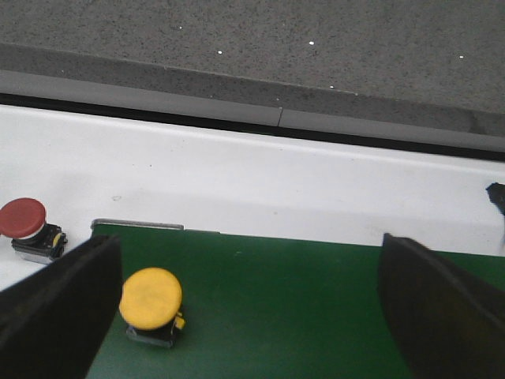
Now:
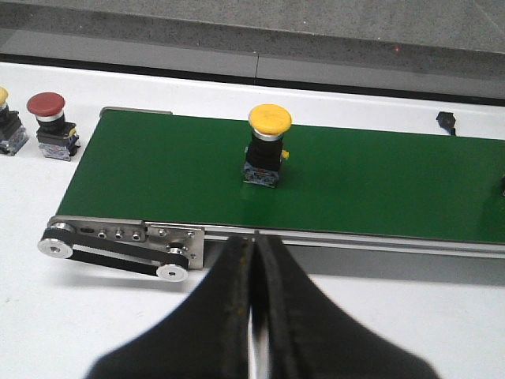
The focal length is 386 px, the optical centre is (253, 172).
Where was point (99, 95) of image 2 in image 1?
[88, 157]
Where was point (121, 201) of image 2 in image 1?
out of view
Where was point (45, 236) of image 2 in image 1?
out of view
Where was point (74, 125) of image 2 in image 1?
[59, 229]
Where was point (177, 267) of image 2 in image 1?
out of view
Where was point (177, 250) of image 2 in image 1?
out of view
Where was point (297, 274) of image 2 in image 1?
on the gripper
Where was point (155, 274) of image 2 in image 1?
out of view
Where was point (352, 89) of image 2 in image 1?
[391, 145]
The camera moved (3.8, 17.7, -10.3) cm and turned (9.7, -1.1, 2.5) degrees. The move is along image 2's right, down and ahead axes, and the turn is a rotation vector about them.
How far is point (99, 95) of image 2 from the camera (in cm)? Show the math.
Same point in image 1: (88, 157)
Lens distortion: small
Corrected for the turn = (88, 157) rotated by (-9.7, 1.1, -2.5) degrees = (96, 230)
Shift in y = 230 - 95 = 135 px
Pixels from centre = 230 - 172 = 58 px
Depth = (focal length * move down - pixels from centre * move ahead) / shift = (386 * 17.7 - 58 * (-10.3)) / 135 = (6832.2 - (-597.4)) / 135 = 7429.6 / 135 = 55.0 cm
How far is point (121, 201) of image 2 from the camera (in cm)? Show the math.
Same point in image 1: out of view, so can't triangulate
Depth ≈ 34.5 cm
